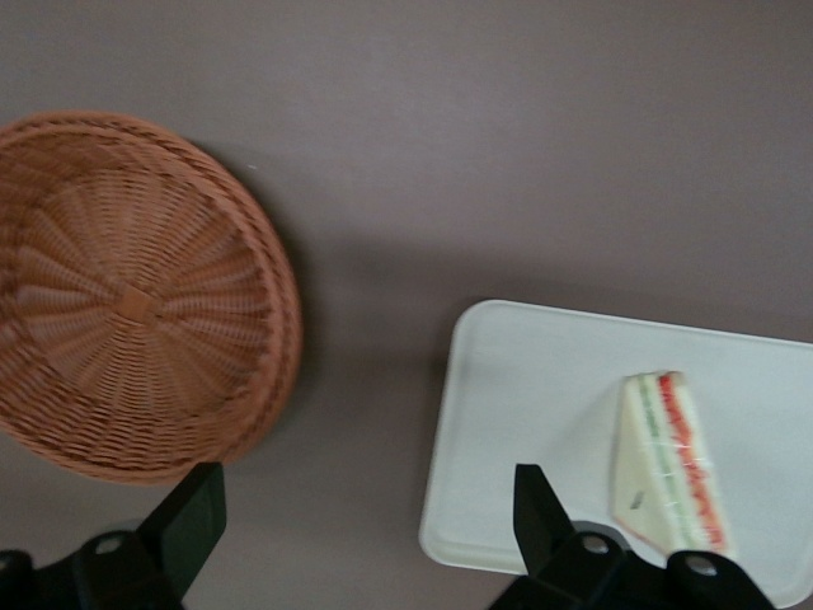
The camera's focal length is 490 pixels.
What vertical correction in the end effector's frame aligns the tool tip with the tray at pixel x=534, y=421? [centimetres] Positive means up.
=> -9.1
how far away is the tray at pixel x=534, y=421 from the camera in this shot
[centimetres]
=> 44.0
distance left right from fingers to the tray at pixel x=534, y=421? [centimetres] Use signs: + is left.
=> -12.5
